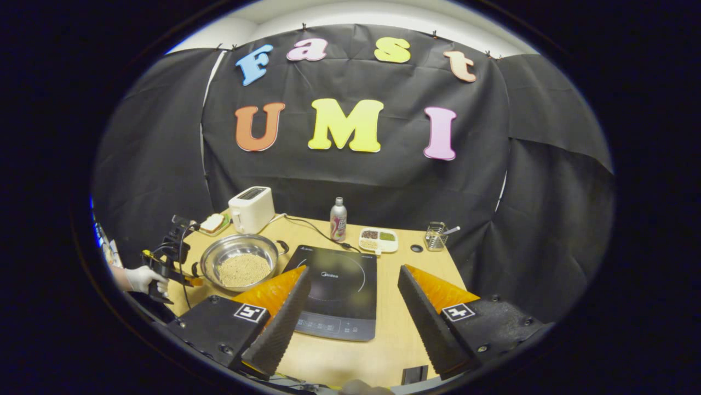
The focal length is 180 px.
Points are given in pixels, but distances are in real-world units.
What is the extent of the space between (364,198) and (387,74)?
0.763 metres

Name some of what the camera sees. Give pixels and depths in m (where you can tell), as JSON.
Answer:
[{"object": "small wire holder", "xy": [436, 235]}, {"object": "bottle", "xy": [338, 219], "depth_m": 0.656}, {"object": "cooktop", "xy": [337, 285], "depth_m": 0.415}, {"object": "toaster", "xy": [251, 209], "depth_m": 0.639}, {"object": "pot", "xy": [211, 260], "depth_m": 0.395}, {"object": "divided dish", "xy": [378, 240], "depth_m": 0.706}]

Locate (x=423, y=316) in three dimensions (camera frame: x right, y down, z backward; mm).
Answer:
(40, 75, -76)

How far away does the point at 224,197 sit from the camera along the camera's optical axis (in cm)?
95.0

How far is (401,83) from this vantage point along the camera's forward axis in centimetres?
68.4

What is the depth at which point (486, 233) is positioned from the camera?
0.845m

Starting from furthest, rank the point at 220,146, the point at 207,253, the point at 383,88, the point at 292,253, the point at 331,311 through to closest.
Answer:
1. the point at 220,146
2. the point at 383,88
3. the point at 292,253
4. the point at 207,253
5. the point at 331,311

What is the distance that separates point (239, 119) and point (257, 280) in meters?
0.968

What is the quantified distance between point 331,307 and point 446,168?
0.822 meters

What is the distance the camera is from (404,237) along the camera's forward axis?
745mm

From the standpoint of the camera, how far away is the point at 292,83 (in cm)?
70.9

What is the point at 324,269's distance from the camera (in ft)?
1.572

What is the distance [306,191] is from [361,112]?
0.537 m

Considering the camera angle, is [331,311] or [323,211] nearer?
[331,311]

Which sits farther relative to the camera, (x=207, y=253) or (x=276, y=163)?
(x=276, y=163)

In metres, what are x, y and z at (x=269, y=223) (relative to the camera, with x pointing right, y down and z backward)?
(-0.410, 0.121, -0.804)

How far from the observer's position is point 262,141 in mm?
825

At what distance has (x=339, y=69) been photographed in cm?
68.4
